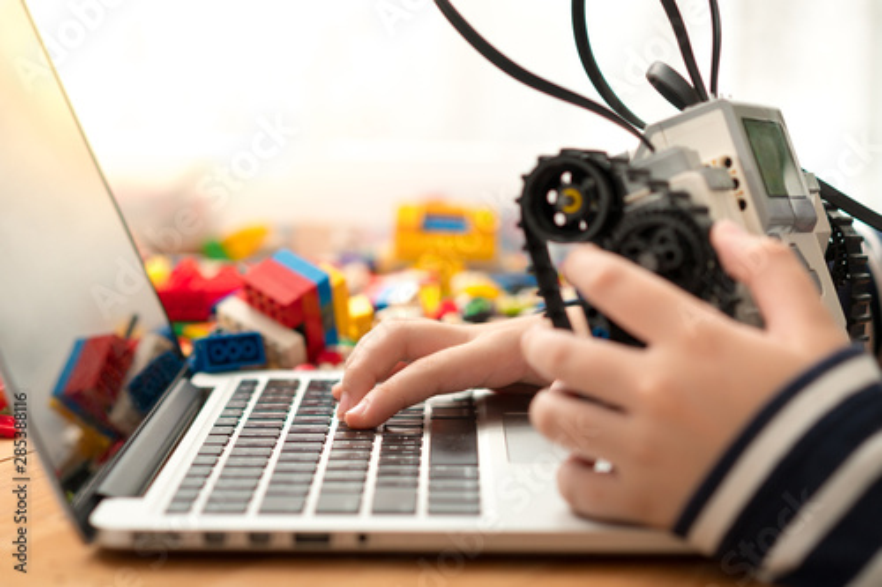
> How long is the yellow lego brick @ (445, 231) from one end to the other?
6.6cm
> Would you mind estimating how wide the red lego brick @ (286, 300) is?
2.6cm
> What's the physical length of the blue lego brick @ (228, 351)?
3.1cm
